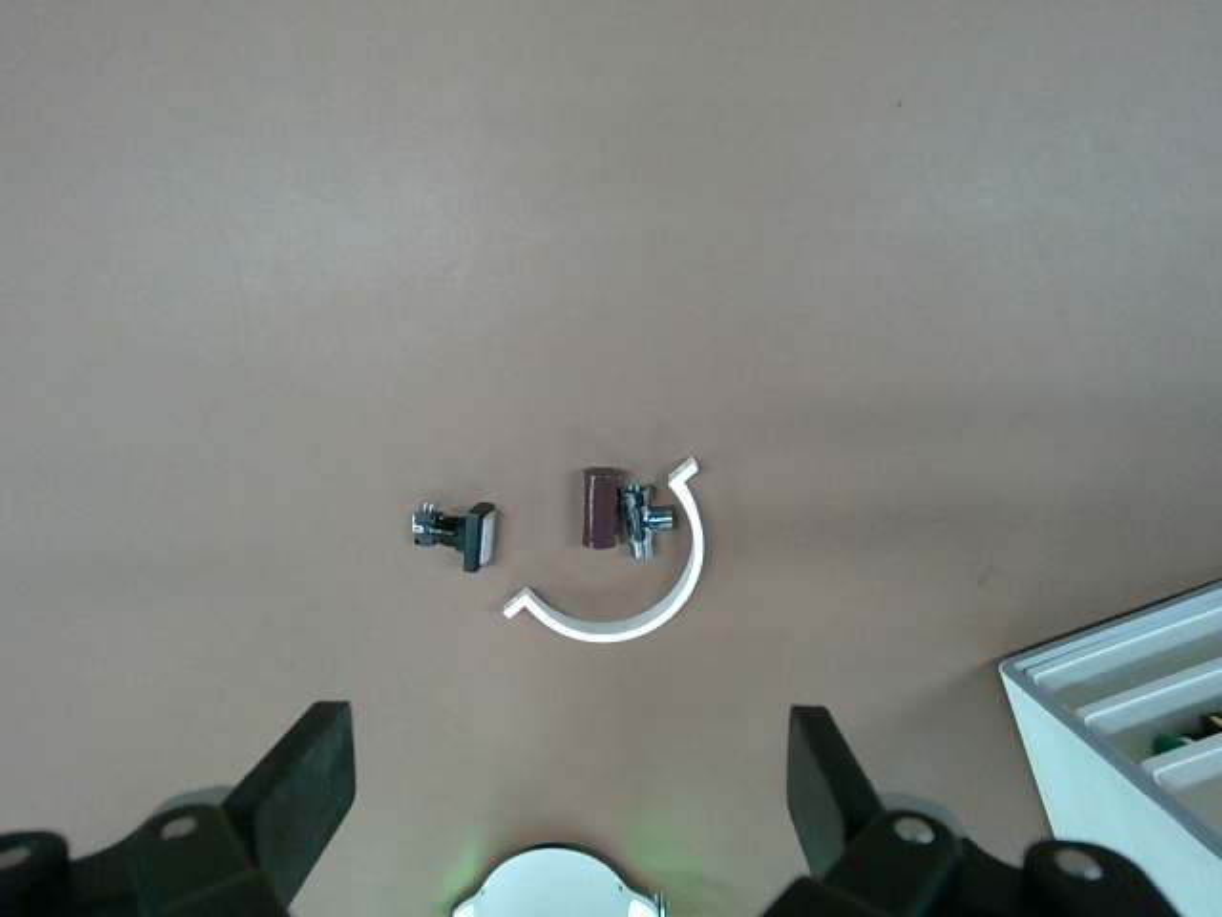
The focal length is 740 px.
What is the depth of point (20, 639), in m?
0.627
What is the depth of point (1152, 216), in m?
0.563
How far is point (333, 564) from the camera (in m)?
0.617
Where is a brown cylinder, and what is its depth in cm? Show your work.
Position in the image: (600, 526)
Edges: (601, 549), (604, 469)
Size in the image = sqrt((604 - 601)^2 + (549 - 469)^2) = 80 px
Real size ≈ 6.4 cm
Distance = focal length * real size / size in the image = 740 * 6.4 / 80 = 59.2 cm
